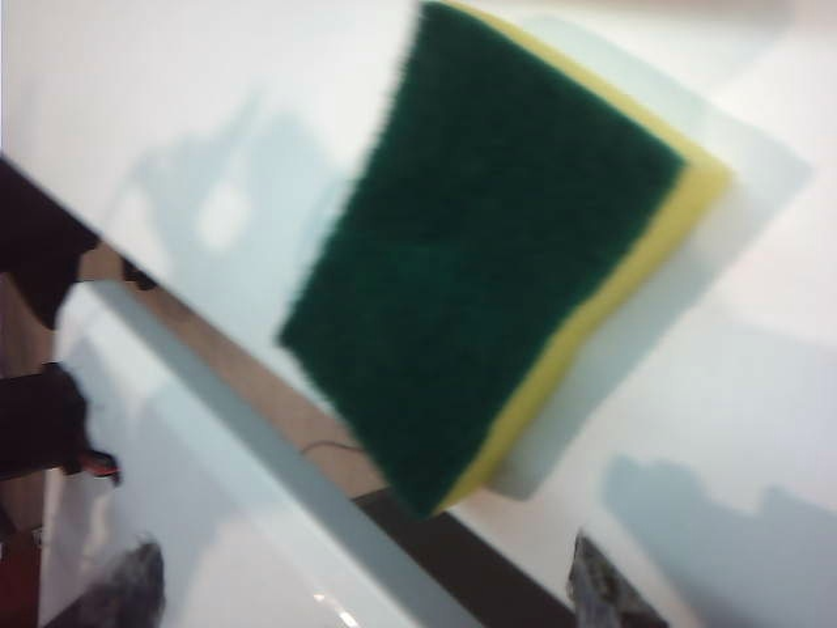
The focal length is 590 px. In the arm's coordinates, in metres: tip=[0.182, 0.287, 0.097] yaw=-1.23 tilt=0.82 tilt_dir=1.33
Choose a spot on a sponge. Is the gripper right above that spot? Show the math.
Sponge: at (521, 192)
Where the gripper would land: (584, 436)
Offset right in the picture ≈ -0.002 m
Offset up in the picture ≈ 0.058 m
Picture right, in the arm's axes = (cos(yaw), sin(yaw)) = (cos(-1.23), sin(-1.23)) = (0.334, -0.942)
Picture up, in the arm's axes = (-sin(yaw), cos(yaw)) = (0.942, 0.334)
Move = offset right · picture right + offset up · picture up = -0.002 · (0.334, -0.942) + 0.058 · (0.942, 0.334) = (0.054, 0.021) m
Target = tip + move = (0.182, 0.287) + (0.054, 0.021) = (0.236, 0.308) m
Distance to move = √(0.054² + 0.021²) = 0.058 m
Lined up (within 0.02 m)? 0.058 ≥ 0.02, so no
